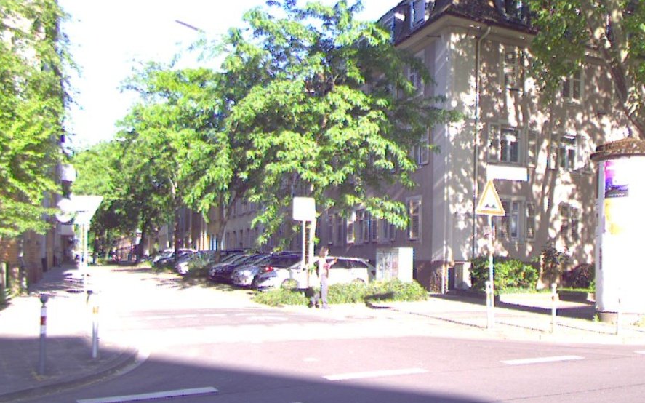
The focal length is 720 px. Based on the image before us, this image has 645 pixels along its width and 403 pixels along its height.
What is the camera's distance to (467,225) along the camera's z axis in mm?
27753

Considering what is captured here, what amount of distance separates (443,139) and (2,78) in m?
15.9

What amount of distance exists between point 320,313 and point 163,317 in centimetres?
346

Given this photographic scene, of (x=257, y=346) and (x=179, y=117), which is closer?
(x=257, y=346)

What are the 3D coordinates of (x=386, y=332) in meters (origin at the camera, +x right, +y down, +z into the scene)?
(1.20, 2.35, 13.19)

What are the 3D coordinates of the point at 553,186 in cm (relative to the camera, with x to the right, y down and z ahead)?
(984, -60, 3014)

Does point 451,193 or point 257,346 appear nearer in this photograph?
point 257,346

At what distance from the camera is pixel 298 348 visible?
11075mm

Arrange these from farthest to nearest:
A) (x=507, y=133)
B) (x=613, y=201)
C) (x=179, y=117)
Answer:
1. (x=179, y=117)
2. (x=507, y=133)
3. (x=613, y=201)

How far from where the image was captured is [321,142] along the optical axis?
22325mm

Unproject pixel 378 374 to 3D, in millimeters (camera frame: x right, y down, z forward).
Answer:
(699, 2077, 8764)

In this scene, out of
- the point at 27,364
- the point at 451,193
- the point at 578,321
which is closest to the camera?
the point at 27,364

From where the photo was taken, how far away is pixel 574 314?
54.7ft

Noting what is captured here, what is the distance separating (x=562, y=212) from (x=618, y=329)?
685 inches

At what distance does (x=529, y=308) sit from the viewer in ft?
60.5

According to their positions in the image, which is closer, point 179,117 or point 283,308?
point 283,308

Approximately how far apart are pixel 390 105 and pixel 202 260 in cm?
1877

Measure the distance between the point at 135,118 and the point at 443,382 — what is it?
30421mm

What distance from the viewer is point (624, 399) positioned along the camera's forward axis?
7.53 metres

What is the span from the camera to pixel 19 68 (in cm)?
1777

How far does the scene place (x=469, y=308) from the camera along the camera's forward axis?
696 inches

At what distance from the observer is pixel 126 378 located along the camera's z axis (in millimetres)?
8628

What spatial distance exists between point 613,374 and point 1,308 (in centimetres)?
1286
